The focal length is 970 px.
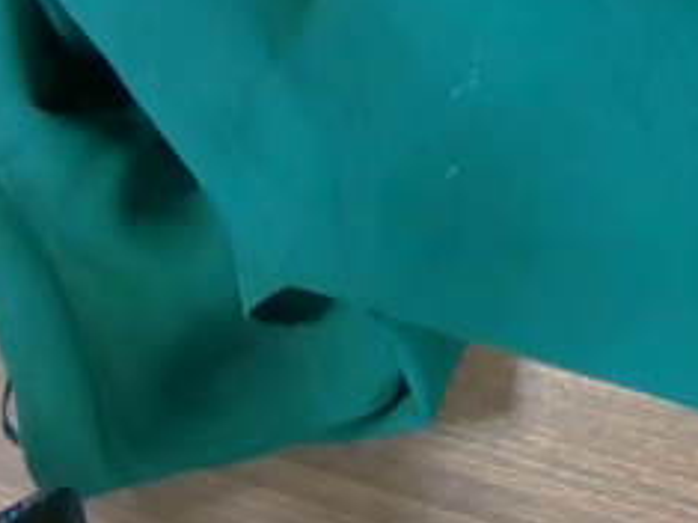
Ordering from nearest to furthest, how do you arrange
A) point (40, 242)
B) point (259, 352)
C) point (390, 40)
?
1. point (390, 40)
2. point (259, 352)
3. point (40, 242)

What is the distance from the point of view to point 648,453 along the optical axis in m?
0.289

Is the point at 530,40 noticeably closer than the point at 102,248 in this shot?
Yes

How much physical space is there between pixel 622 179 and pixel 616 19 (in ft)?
0.141

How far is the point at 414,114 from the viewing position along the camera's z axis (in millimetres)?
270

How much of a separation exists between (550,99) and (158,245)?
0.482 feet

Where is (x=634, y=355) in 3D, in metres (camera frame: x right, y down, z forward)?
(0.077, 0.026, 0.253)

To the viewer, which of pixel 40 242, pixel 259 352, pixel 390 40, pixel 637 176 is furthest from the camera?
pixel 40 242

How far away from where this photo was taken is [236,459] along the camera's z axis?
341 mm

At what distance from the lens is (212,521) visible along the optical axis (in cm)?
38.7

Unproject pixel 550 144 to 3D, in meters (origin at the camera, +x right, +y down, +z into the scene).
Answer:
(0.055, -0.032, 0.256)

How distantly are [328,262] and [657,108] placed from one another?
100 millimetres

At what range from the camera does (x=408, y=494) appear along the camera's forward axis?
13.33 inches

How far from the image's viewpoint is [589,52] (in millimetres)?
248

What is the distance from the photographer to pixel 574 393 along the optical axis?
0.986ft

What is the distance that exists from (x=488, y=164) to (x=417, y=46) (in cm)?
3.9

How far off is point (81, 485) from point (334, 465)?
8.5cm

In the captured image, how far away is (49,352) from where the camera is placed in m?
0.360

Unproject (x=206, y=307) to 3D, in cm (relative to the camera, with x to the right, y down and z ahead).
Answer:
(-4.4, 1.4, 33.5)

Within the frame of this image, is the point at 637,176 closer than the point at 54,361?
Yes

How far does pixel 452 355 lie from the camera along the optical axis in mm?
308

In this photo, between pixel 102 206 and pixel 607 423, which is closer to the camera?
pixel 607 423

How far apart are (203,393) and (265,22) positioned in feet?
0.419
